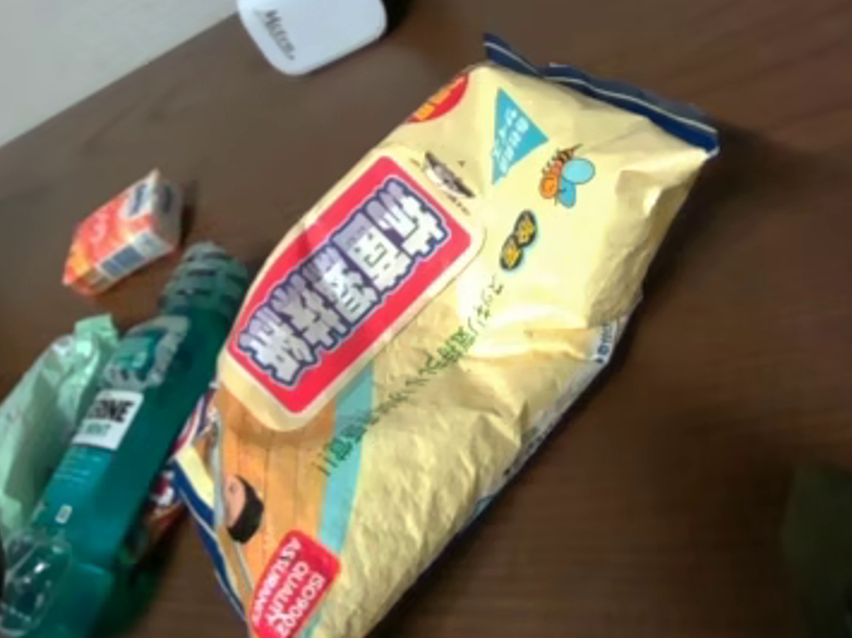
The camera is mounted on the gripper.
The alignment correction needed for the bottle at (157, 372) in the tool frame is 8.5 centimetres left and 9.5 centimetres down.
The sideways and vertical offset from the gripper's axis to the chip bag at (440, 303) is 2.1 centimetres right and 4.4 centimetres down.
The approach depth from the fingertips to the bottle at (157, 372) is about 18.7 centimetres.
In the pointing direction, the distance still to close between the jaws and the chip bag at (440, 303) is 15.0 centimetres.
